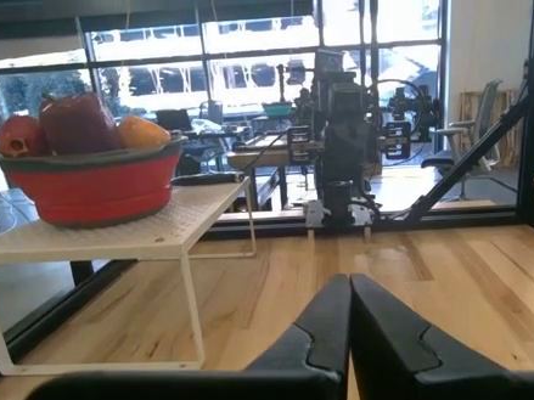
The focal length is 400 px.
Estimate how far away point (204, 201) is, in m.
0.503
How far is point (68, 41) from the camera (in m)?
3.968
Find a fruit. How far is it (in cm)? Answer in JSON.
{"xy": [21, 141], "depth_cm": 38.0}
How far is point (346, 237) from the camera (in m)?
0.738
